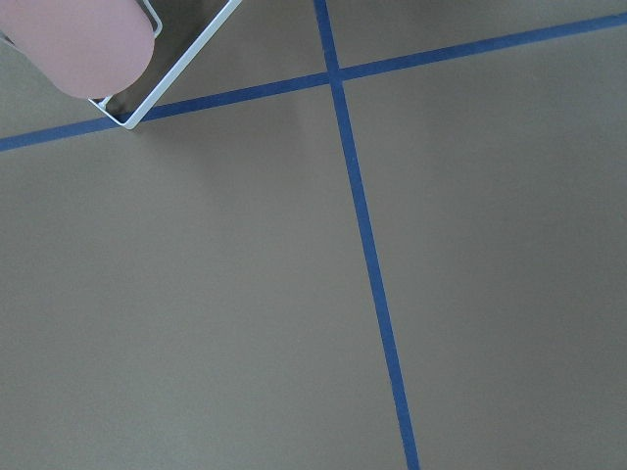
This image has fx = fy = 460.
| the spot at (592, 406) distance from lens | 0.372 m |
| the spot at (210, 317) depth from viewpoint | 0.374 m |
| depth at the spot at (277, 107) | 0.370 m |
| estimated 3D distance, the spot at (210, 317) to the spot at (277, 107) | 0.181 m |
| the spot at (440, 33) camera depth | 0.368 m |
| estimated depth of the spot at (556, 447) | 0.372 m |
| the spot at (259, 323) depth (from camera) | 0.373 m |
